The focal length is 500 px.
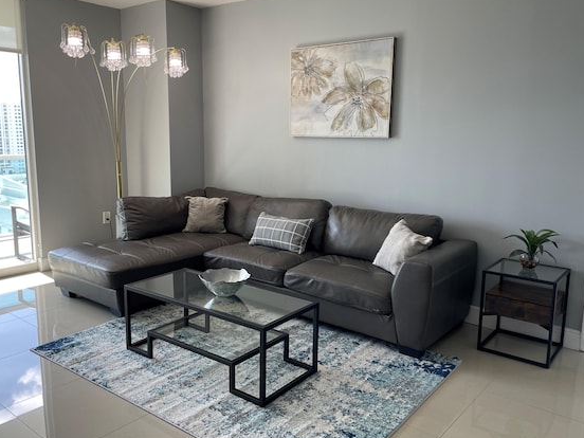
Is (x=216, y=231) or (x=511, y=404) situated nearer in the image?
(x=511, y=404)

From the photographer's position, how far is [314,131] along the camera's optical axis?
432cm

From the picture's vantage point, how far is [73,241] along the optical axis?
16.3 feet

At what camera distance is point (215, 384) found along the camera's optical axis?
2719 millimetres

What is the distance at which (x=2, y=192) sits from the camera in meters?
4.62

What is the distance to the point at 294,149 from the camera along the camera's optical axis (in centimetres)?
452

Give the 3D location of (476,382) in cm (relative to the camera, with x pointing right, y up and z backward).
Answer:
(104, -92, -284)

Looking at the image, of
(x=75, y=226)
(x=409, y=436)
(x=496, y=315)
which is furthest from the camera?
(x=75, y=226)

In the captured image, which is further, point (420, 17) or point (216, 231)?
point (216, 231)

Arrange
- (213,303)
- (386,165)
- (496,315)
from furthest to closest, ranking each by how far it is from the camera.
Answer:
(386,165)
(496,315)
(213,303)

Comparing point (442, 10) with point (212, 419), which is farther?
point (442, 10)

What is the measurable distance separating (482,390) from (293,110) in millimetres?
2740

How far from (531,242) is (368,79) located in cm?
172

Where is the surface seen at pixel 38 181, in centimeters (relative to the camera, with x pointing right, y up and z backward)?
(-238, 35, -460)

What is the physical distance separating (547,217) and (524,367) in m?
1.00

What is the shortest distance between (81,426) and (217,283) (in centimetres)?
100

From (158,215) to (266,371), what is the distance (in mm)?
2174

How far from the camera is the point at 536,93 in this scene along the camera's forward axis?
329cm

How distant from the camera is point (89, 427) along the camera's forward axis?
2.32 m

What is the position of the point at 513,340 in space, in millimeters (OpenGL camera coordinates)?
(1510, -825, -3422)

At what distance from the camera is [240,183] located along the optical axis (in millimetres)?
4959

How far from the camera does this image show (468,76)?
3528 millimetres

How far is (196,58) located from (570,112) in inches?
134
